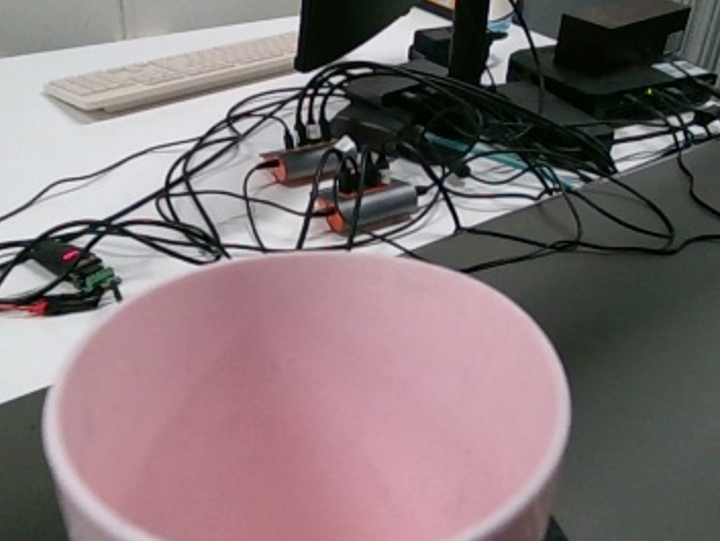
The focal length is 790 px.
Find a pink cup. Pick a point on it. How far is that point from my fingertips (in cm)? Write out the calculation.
Where the fingertips would meet: pixel (332, 532), depth ~ 16.4 cm
Pink cup: pixel (304, 448), depth ~ 15.2 cm
Ahead = object depth - fingertip depth = 15.2 - 16.4 = -1.2 cm
Right of the fingertips ~ -0.4 cm
Down from the fingertips ~ -2.1 cm
Distance = sqrt(ahead**2 + right**2 + down**2) = sqrt((-1.2)**2 + (-0.4)**2 + (-2.1)**2) = 2.5 cm
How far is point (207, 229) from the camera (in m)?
0.768
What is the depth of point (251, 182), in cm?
85.7
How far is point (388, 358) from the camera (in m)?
0.141
